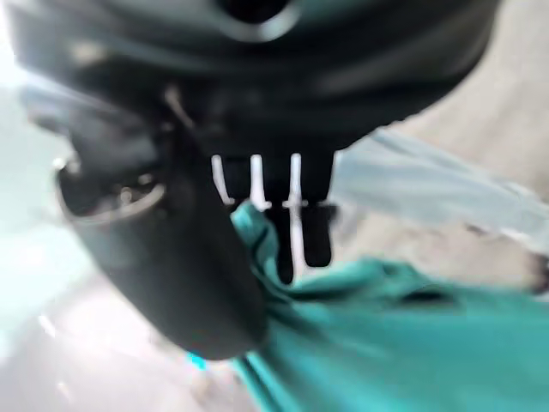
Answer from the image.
Could you estimate how far the spot at pixel column 295, row 357 is from the camera? A rough figure will do.
4 in
Need depth of the spot at pixel column 255, row 269 from the camera. A rough figure will do.
4 in
The spot at pixel column 202, row 154 and the spot at pixel column 268, row 336: how much farther off is the second one? A rough figure will do.
2 in
Length of the straight line joining the spot at pixel column 202, row 154 and the spot at pixel column 268, row 336? A rough figure will do.
3 in
Compare the spot at pixel column 331, row 387 with the spot at pixel column 244, row 136: which one is closer to the camera?
The spot at pixel column 244, row 136
